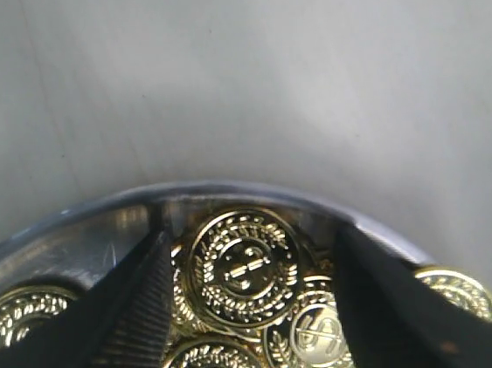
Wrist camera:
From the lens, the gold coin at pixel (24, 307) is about 5 inches away.
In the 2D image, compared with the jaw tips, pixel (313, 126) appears higher.
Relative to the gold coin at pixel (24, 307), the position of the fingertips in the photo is higher.
